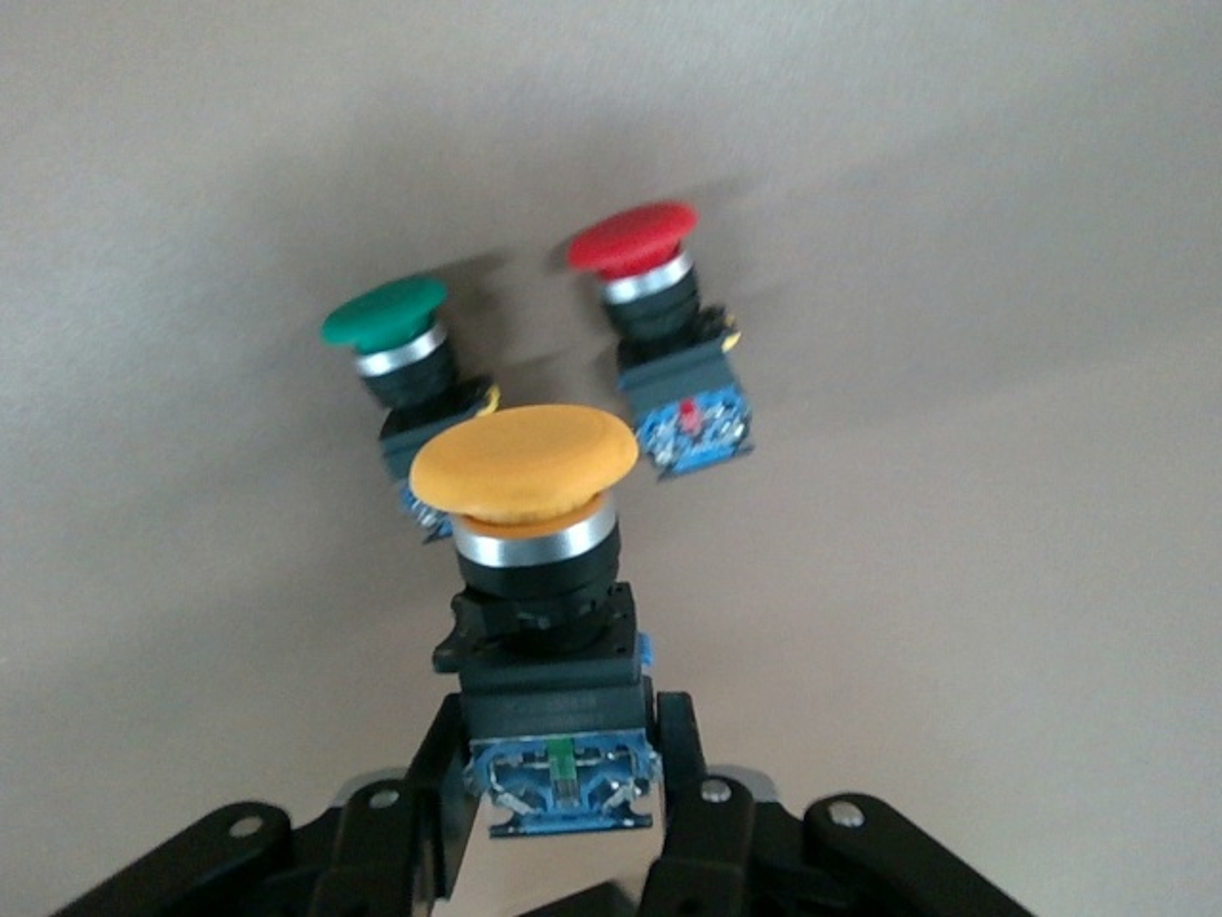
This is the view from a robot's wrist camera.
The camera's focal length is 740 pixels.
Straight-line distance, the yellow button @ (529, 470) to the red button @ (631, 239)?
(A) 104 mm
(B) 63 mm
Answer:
A
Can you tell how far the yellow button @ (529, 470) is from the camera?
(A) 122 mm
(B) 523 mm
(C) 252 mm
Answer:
A
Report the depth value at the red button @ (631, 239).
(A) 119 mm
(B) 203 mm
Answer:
B
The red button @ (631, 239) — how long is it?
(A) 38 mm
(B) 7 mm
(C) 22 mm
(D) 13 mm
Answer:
A
